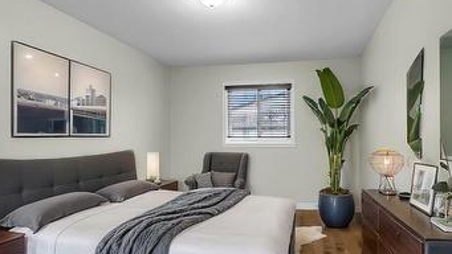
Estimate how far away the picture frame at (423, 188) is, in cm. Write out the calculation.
Edges: (428, 164), (422, 212)
Physical size ≈ 33.4 cm
Apparent size = √((428 − 422)² + (212 − 164)²) = 48 px
Focal length ≈ 310 px
Depth = focal length × physical size / apparent size = 310 × 33.4 / 48 = 215.7 cm
